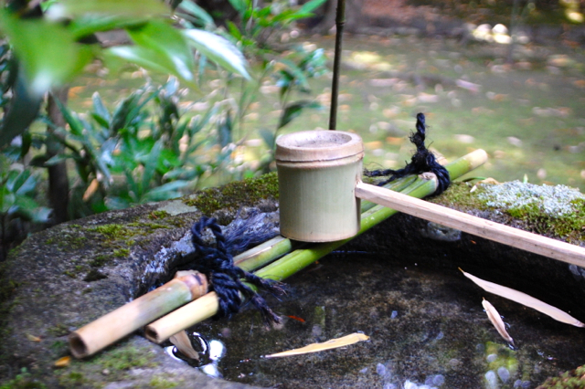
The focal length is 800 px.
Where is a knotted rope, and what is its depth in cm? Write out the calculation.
Pixel: (229, 274)
Opposite edges: (192, 226), (269, 323)
Apparent size = sqrt((269 - 192)^2 + (323 - 226)^2) = 124 px
Actual size: about 11.7 cm
Depth = focal length * actual size / apparent size = 800 * 11.7 / 124 = 75.5 cm
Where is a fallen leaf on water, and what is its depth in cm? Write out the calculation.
Pixel: (323, 345)
Opposite edges: (264, 357), (368, 336)
Apparent size = sqrt((368 - 264)^2 + (357 - 336)^2) = 106 px
Actual size: about 10.7 cm
Depth = focal length * actual size / apparent size = 800 * 10.7 / 106 = 80.8 cm
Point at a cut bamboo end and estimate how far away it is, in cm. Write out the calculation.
Pixel: (136, 313)
Opposite edges: (70, 350), (206, 278)
Apparent size = sqrt((206 - 70)^2 + (350 - 278)^2) = 154 px
Actual size: about 12.8 cm
Depth = focal length * actual size / apparent size = 800 * 12.8 / 154 = 66.5 cm
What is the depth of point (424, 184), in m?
0.950
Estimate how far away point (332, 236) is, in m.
0.850
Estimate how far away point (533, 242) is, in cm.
76.1
